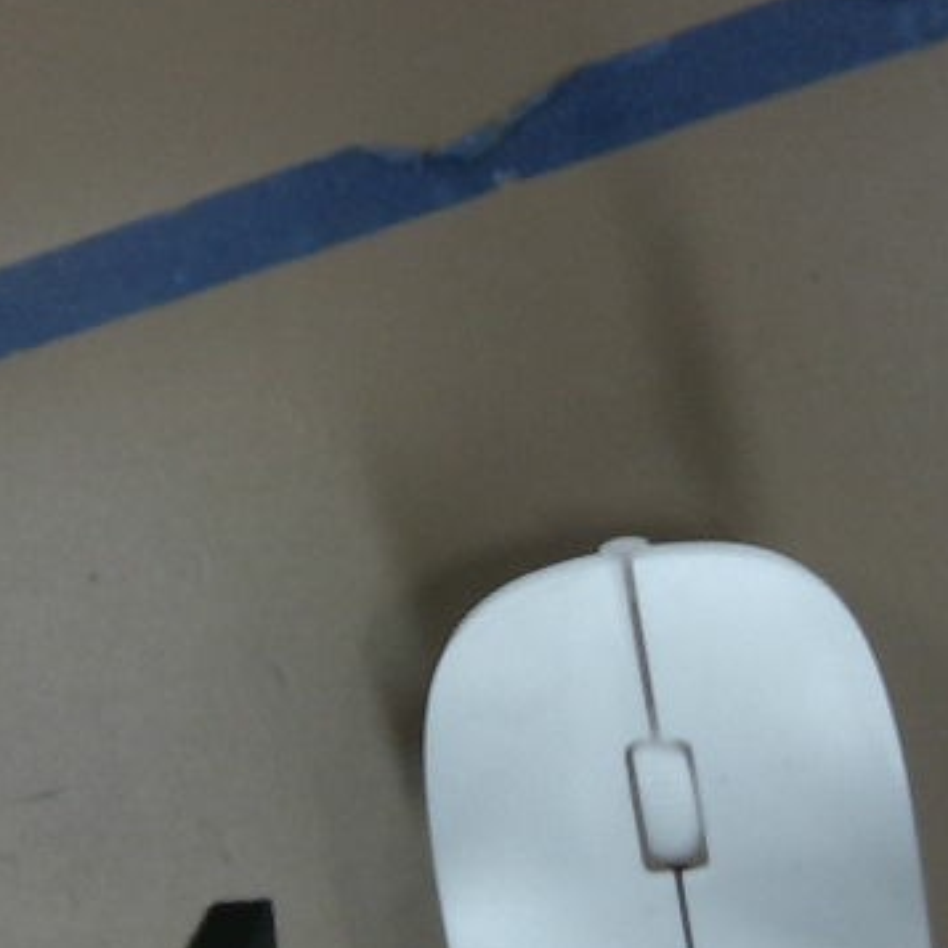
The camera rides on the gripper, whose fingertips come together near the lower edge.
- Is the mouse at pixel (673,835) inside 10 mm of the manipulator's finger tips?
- no
